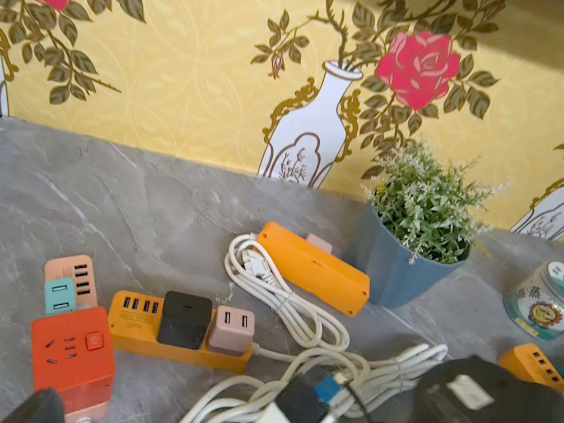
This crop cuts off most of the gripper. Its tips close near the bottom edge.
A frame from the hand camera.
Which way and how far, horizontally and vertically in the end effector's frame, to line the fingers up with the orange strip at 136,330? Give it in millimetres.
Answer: left by 98 millimetres and down by 203 millimetres
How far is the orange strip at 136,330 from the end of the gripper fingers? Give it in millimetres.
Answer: 322 millimetres
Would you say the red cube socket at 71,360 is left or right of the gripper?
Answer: left
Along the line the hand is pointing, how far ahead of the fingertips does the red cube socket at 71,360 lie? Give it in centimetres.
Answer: 15.0 centimetres
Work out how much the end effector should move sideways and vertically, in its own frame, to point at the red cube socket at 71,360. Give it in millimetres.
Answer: left by 126 millimetres and down by 153 millimetres
